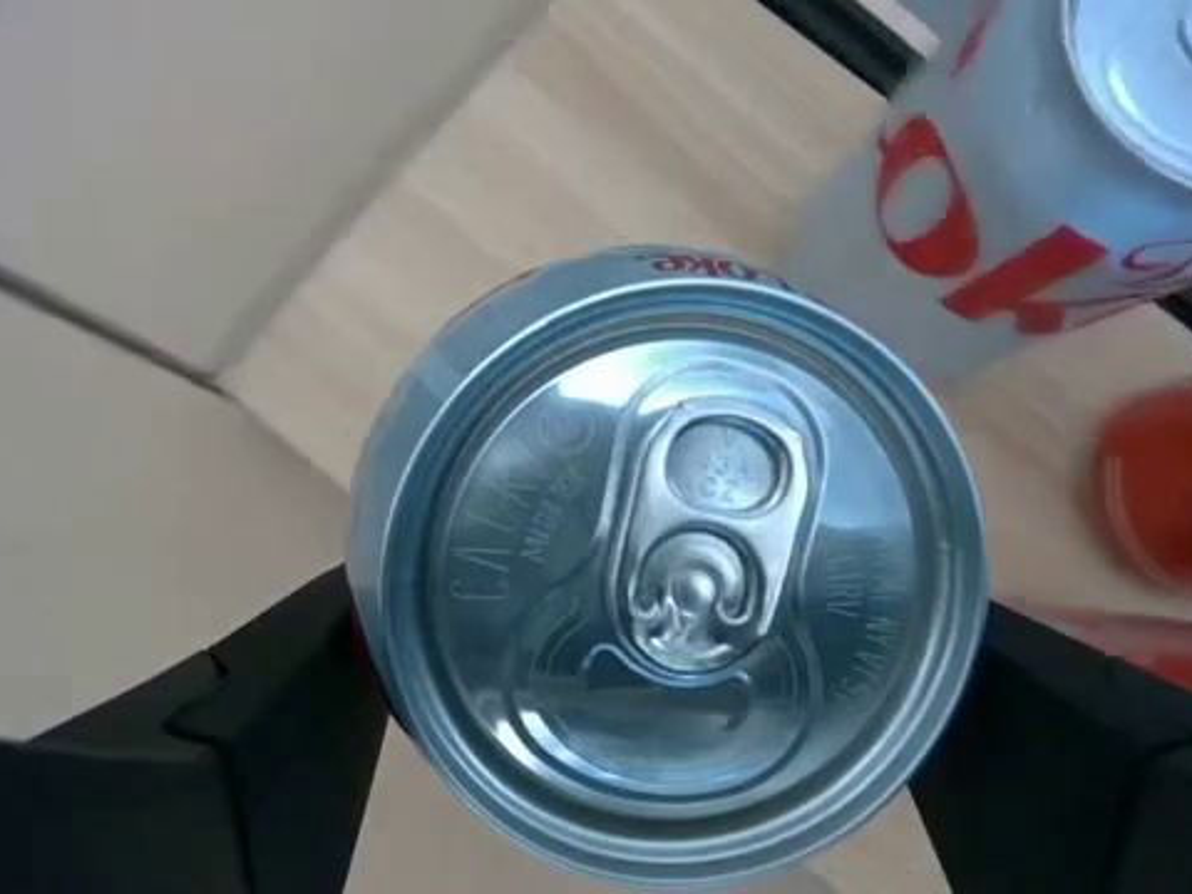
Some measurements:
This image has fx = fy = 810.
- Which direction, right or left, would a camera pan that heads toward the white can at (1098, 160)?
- right
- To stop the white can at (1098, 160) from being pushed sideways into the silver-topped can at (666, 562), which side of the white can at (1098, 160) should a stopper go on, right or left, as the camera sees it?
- left
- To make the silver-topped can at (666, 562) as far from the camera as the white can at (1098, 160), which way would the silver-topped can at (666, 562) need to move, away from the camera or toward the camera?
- away from the camera
